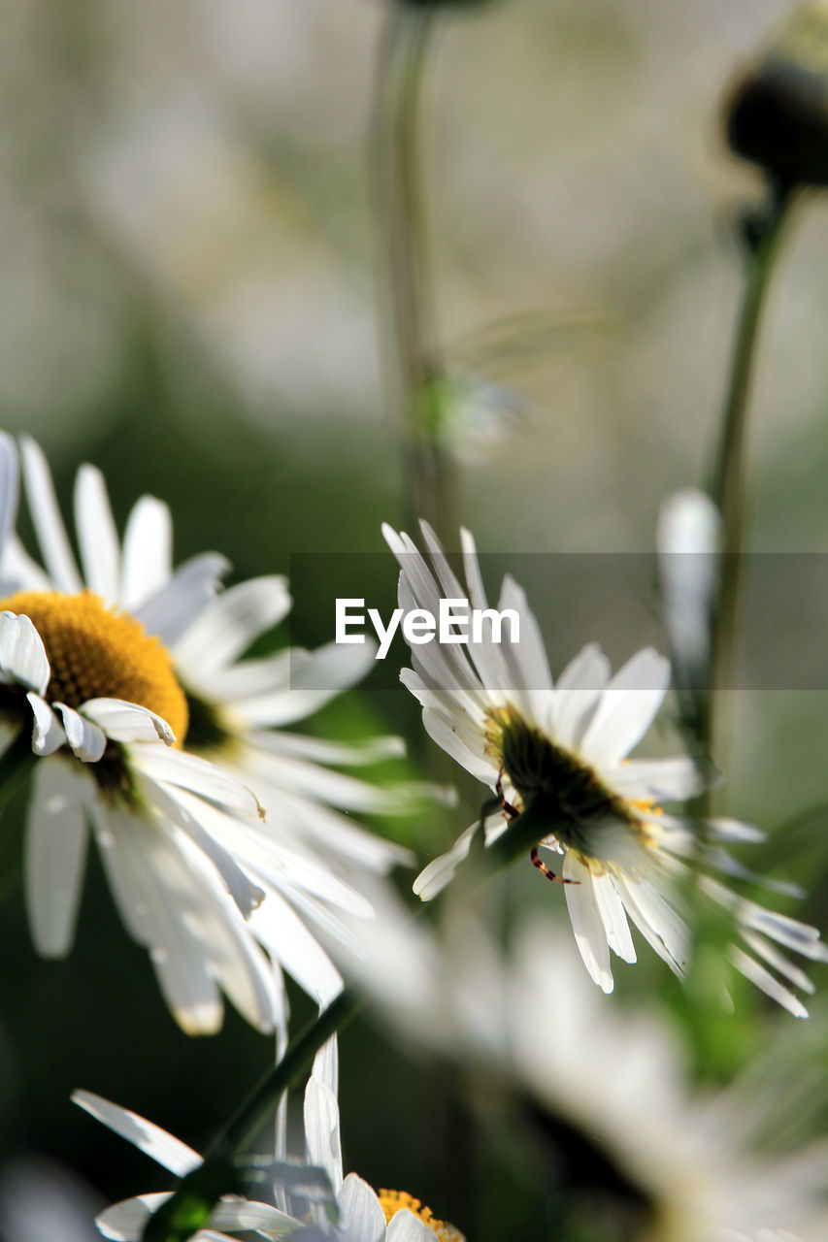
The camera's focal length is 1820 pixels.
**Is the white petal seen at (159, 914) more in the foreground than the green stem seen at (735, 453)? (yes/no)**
yes

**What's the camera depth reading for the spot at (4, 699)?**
12.9 centimeters

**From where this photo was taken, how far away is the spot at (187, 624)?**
15.4 centimeters

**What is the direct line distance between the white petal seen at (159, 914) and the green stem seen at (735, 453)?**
7.1 centimeters

